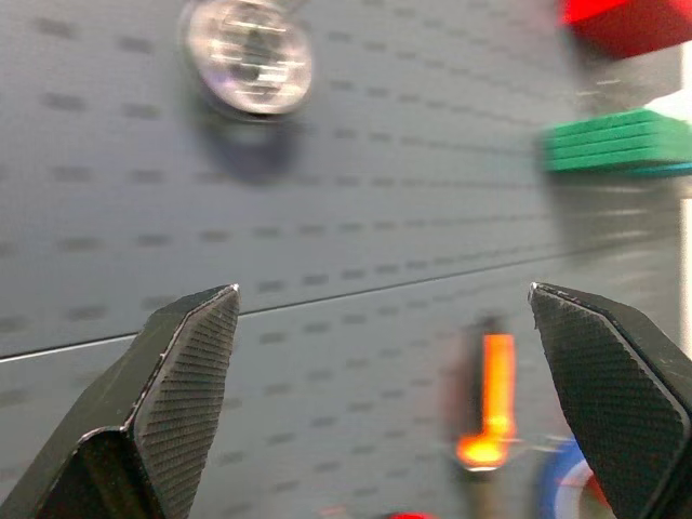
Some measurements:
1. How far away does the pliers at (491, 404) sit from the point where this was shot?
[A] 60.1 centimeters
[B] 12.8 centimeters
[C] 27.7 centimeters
[C] 27.7 centimeters
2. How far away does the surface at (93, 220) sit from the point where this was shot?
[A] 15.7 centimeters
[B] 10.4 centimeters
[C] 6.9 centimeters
[A] 15.7 centimeters
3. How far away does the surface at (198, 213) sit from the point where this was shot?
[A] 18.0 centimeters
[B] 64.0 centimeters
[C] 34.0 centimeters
[A] 18.0 centimeters
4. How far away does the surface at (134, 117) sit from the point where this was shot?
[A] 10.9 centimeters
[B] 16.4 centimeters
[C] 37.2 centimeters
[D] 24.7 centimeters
[B] 16.4 centimeters
